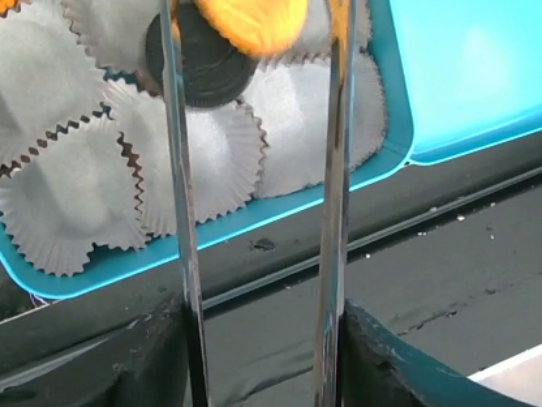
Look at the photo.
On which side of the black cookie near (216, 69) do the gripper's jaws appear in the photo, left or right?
right
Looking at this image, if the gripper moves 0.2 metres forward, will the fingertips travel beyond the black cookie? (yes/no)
yes
